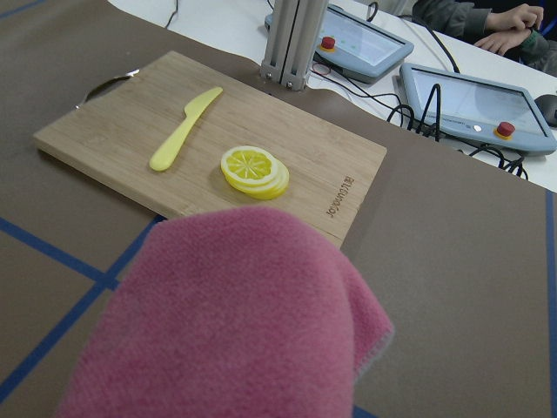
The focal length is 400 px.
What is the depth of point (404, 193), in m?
0.484
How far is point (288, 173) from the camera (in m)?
0.431
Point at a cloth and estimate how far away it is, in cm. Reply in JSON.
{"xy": [238, 315], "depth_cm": 13.1}
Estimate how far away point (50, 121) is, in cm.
45.0
